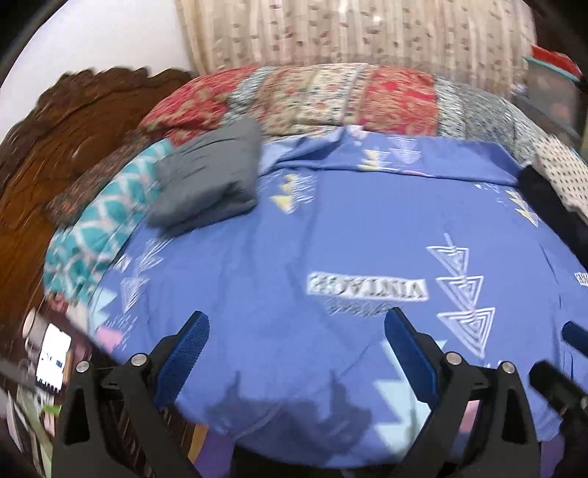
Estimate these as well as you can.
1. Who's closer to the camera, pixel (183, 185) or pixel (185, 280)?
pixel (185, 280)
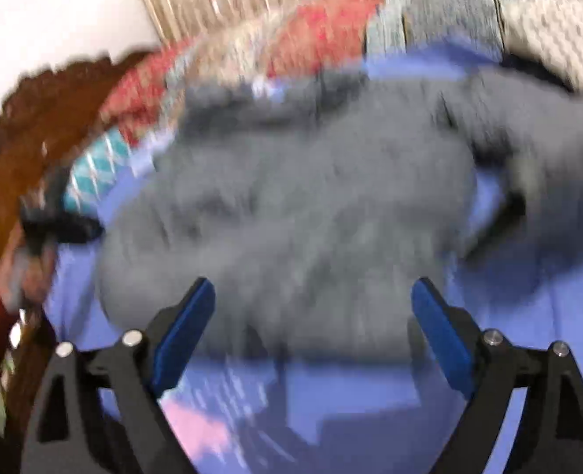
2. Who's closer to the camera, pixel (277, 403) or pixel (315, 443)?
pixel (315, 443)
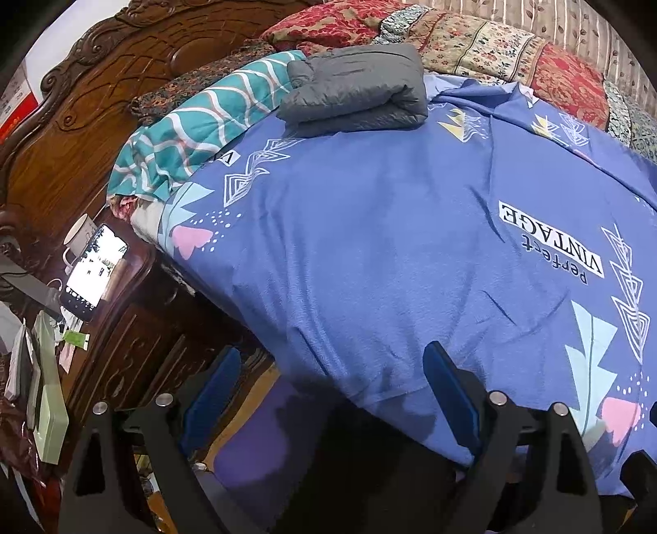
3. Who's closer to the camera, pixel (376, 329) or pixel (358, 91)?
pixel (376, 329)
